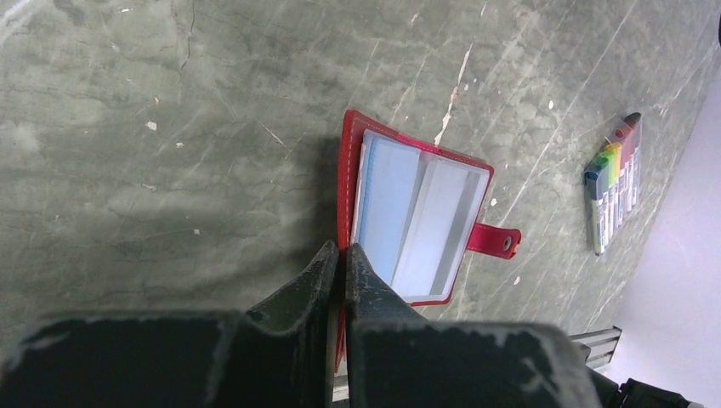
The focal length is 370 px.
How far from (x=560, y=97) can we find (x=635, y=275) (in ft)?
1.73

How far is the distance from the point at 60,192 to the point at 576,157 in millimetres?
387

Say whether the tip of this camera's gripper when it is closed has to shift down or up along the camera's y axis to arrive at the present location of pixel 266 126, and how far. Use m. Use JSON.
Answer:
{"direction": "up", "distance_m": 0.051}

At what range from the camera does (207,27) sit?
0.432 ft

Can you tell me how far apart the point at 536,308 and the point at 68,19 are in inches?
17.05

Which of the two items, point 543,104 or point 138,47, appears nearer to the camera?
point 138,47

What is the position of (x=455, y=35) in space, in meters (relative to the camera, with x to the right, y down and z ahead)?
(0.055, -0.098, 0.208)

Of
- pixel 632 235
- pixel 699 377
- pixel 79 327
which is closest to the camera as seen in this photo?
pixel 79 327

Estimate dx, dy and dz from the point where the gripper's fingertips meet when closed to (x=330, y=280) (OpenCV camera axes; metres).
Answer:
(-0.002, 0.004, -0.044)

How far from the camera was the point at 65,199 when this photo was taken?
12.0 cm

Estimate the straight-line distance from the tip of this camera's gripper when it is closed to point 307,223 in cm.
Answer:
4.0

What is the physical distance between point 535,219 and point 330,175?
23.3cm

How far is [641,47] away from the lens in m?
0.37

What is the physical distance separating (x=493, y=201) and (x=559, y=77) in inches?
4.50

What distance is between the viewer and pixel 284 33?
0.490 feet

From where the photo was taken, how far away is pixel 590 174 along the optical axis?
0.36 m

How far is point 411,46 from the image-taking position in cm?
19.1

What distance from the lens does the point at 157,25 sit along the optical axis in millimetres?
123

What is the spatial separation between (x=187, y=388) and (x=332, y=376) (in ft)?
0.24

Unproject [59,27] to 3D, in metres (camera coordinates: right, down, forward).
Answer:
(-0.090, -0.053, 0.108)

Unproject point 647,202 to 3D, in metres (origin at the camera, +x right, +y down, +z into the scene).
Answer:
(0.439, -0.005, 0.554)

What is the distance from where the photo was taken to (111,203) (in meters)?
0.13

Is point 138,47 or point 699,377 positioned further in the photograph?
point 699,377

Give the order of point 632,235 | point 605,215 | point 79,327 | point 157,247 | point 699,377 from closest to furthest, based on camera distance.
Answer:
point 79,327 < point 157,247 < point 605,215 < point 632,235 < point 699,377

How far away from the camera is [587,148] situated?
0.36m

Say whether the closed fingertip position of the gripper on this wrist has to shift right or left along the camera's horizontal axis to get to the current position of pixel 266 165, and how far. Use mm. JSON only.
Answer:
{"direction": "left", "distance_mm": 35}
